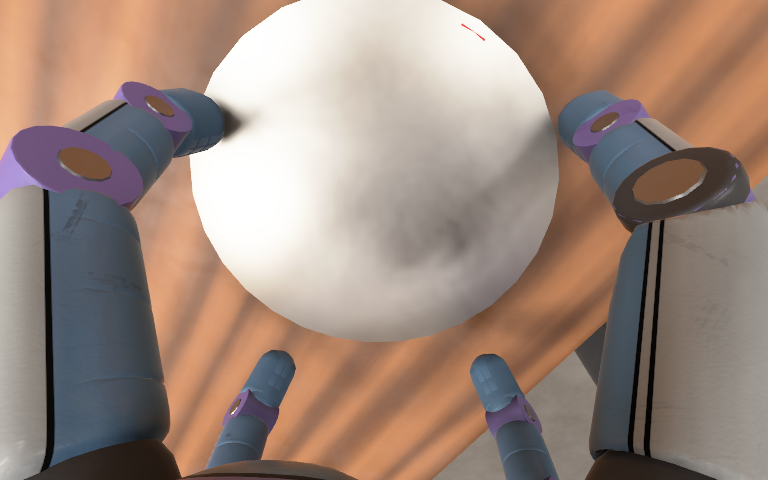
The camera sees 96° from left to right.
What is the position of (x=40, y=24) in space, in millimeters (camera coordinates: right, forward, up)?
(-151, 152, 95)

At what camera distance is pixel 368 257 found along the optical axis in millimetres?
159

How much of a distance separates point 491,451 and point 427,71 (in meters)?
1.78

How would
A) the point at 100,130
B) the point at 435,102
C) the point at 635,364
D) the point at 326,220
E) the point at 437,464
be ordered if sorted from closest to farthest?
the point at 635,364, the point at 100,130, the point at 435,102, the point at 326,220, the point at 437,464

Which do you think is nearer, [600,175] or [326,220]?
[600,175]

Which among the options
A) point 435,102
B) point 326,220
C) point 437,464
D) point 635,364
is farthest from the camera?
point 437,464

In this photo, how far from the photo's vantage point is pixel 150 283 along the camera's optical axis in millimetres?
213

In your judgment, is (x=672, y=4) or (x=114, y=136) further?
(x=672, y=4)

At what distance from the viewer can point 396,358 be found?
0.23 m

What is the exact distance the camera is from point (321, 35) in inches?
4.80

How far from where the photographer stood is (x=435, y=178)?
14.1 centimetres

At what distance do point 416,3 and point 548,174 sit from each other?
83mm

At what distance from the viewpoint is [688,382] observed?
0.05 metres

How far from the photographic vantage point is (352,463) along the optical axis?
0.29 m

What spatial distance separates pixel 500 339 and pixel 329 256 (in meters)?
0.13

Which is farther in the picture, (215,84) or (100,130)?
(215,84)

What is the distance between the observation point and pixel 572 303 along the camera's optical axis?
210mm

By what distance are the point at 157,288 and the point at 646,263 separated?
0.24m

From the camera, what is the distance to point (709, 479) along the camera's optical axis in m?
0.04

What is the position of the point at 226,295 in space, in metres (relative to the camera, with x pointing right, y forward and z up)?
(-0.098, 0.216, -0.035)

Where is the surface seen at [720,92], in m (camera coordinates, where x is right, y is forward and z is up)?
(0.152, 0.156, 0.066)

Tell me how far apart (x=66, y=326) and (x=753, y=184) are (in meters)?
0.27

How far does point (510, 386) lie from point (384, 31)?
6.80 inches
